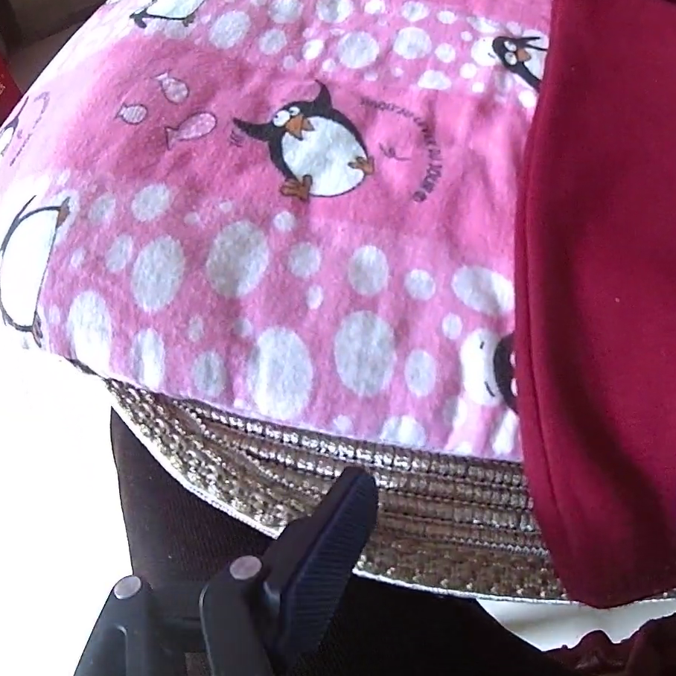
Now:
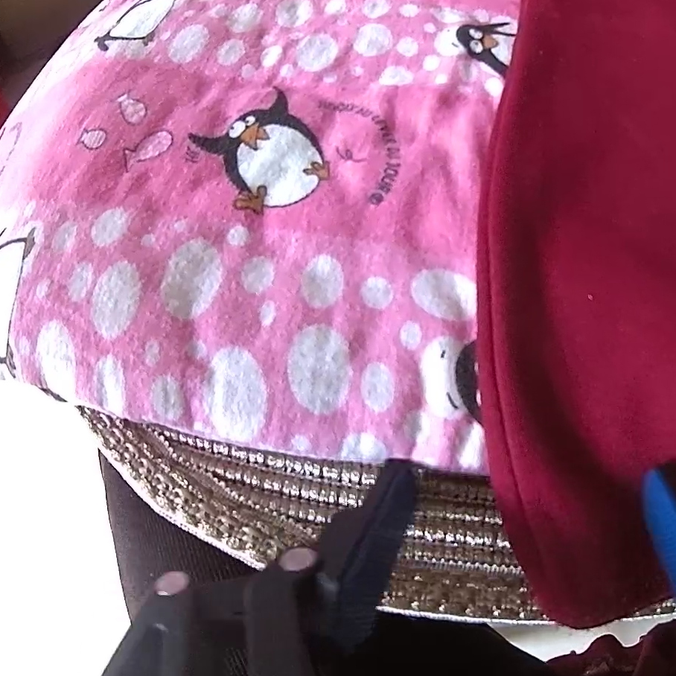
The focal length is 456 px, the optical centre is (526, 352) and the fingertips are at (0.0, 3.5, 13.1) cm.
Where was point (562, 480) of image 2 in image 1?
[589, 467]
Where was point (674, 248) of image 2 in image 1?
out of view
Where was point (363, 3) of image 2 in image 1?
[402, 6]
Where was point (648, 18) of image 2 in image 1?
[669, 40]
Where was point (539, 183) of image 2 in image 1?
[571, 192]
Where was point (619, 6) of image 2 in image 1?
[643, 27]
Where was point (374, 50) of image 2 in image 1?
[414, 54]
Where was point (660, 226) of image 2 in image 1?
out of view
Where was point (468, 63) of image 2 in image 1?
[503, 74]
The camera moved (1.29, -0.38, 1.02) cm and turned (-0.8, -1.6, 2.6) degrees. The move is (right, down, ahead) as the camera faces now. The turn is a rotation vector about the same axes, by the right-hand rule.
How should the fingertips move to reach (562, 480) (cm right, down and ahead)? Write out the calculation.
In image 1: (589, 467)
Lens distortion: small
With the camera's turn undone = (589, 467) rotated by (0.8, 1.6, -2.6) degrees = (607, 457)
Disparity in x = 607 - 562 = 45 px
Pixels from centre = 607 - 526 = 81 px
Depth = (focal length * move right - pixels from centre * move ahead) / disparity = (456 * 1.29 - 81 * 1.02) / 45 = (588.24 - 82.62) / 45 = 505.62 / 45 = 11.2 cm
Right of the camera = (x - centre x) * depth / focal length = (562 - 526) * 11.2 / 456 = 0.9 cm
Down from the camera = (y - centre y) * depth / focal length = (480 - 352) * 11.2 / 456 = 3.1 cm
Offset = (right, down, depth) - fingertips = (0.9, 3.1, 11.2) - (0.0, 3.5, 13.1) = (0.9, -0.4, -1.9) cm
Between the fingers? yes
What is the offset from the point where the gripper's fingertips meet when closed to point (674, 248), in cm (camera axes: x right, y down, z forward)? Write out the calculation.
In image 1: out of view, so can't triangulate
Depth ≈ 14.0 cm
Right of the camera ≈ 4.8 cm
Down from the camera ≈ -3.4 cm
Offset = (right, down, depth) - fingertips = (4.8, -3.4, 14.0) - (0.0, 3.5, 13.1) = (4.8, -6.9, 0.9) cm
Between the fingers? no
